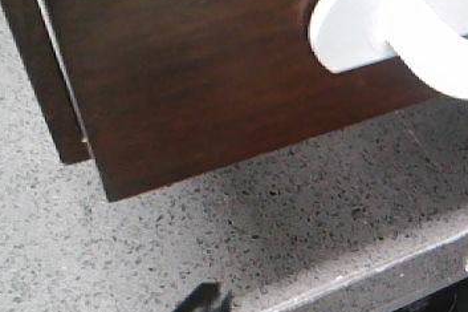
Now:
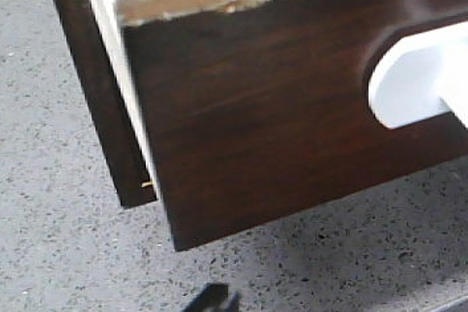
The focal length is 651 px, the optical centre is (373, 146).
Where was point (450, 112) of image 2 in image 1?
[396, 57]
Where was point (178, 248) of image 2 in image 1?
[111, 199]
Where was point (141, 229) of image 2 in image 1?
[83, 185]
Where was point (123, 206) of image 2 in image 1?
[64, 162]
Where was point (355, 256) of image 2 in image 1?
[307, 213]
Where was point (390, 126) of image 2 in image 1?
[335, 71]
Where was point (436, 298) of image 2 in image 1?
[388, 253]
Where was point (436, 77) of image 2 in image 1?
[382, 18]
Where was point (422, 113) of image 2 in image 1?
[367, 57]
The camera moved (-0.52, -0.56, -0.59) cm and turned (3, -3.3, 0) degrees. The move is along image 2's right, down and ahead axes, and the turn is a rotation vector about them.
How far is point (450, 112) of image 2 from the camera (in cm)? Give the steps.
In image 1: (396, 57)
Lens distortion: small
Corrected for the turn = (396, 57) rotated by (-3, 3.3, 0) degrees = (433, 91)
Shift in y = 91 − 112 = -21 px
Pixels from centre = 91 − 146 = -55 px
Depth = (focal length × move down − pixels from centre × move ahead) ÷ shift = (651 × (-0.56) − (-55) × (-0.59)) ÷ (-21) = (-364.56 − 32.45) ÷ (-21) = -397.01 ÷ (-21) = 18.9 cm
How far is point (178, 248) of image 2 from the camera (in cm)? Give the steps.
In image 1: (111, 199)
Lens distortion: small
Corrected for the turn = (111, 199) rotated by (-3, 3.3, 0) degrees = (152, 232)
Shift in x = 152 − 178 = -26 px
Pixels from centre = 152 − 373 = -221 px
Depth = (focal length × move right − pixels from centre × move ahead) ÷ shift = (651 × (-0.52) − (-221) × (-0.59)) ÷ (-26) = (-338.52 − 130.39) ÷ (-26) = -468.91 ÷ (-26) = 18.0 cm
